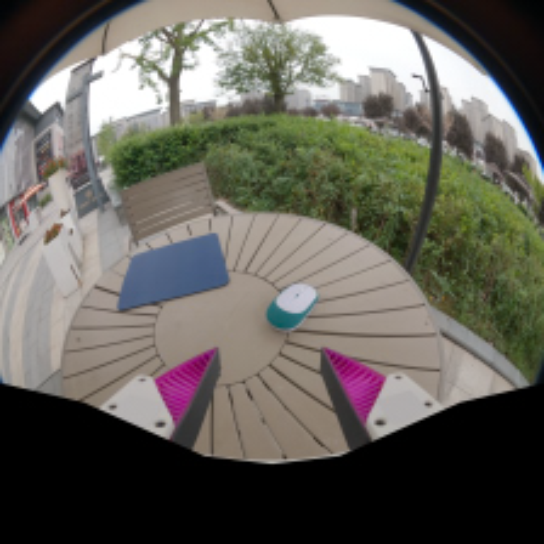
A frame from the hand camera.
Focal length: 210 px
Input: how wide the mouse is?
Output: 5.1 centimeters
